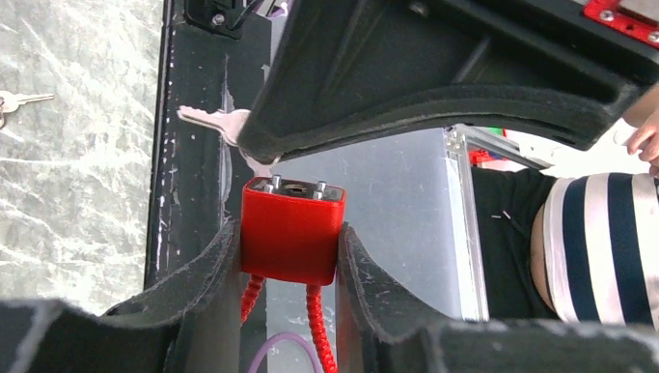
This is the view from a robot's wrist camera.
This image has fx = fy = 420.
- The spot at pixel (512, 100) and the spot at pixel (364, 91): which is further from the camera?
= spot at pixel (364, 91)
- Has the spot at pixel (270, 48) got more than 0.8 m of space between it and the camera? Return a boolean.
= False
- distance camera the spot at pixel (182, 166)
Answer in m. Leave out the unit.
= 0.411
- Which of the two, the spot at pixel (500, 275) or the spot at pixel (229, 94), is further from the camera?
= spot at pixel (500, 275)
